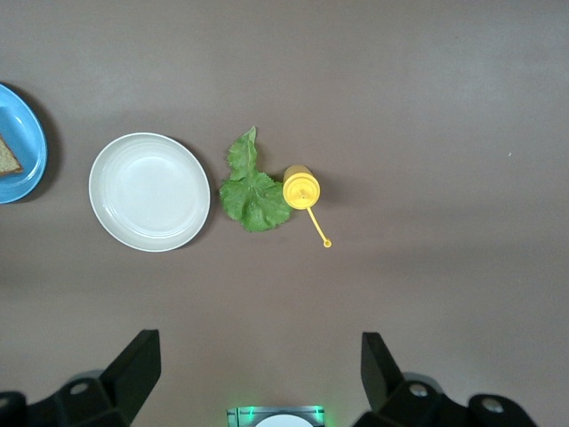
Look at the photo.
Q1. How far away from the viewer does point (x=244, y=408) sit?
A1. Close to 68.8cm.

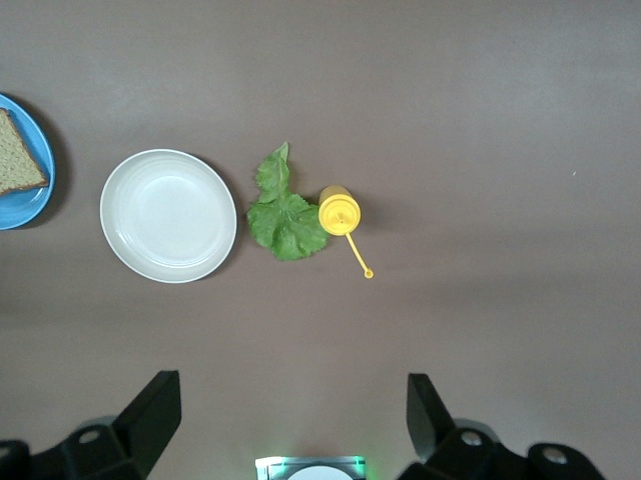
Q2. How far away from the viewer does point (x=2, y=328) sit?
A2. Close to 63.1cm.

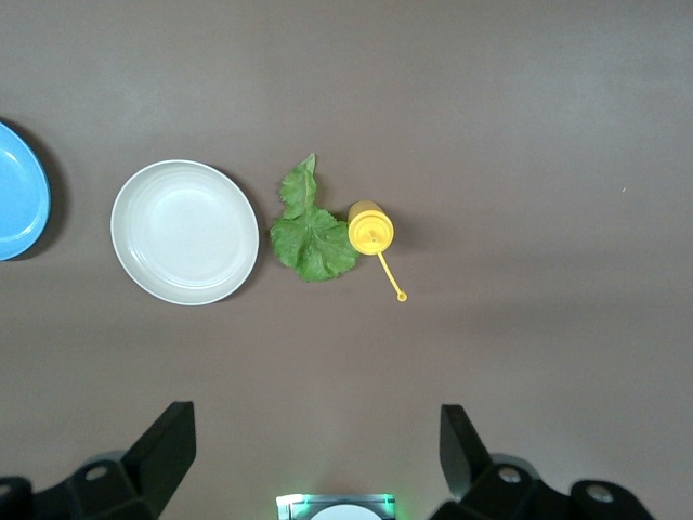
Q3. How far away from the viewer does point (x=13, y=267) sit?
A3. Close to 59.7cm.

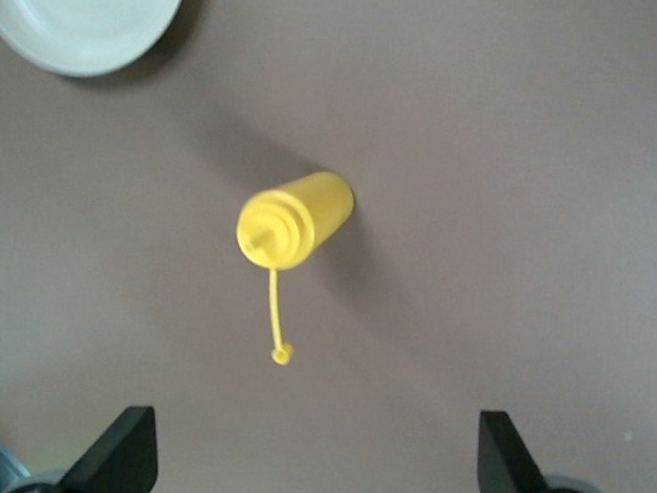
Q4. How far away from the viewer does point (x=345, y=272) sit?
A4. Close to 45.8cm.

